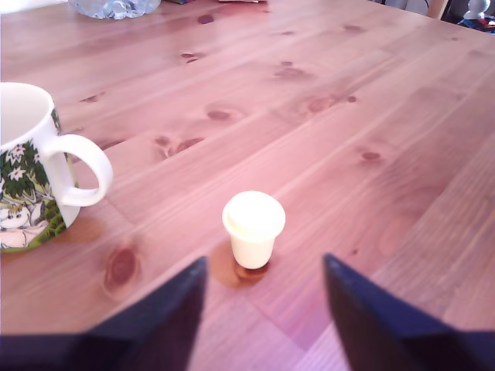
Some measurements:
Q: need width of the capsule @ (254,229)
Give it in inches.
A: 1.3 inches
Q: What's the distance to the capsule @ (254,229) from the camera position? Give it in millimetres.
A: 193 millimetres
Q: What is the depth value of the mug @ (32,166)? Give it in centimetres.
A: 19.2 centimetres
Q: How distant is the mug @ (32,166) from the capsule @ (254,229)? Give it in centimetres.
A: 12.6 centimetres
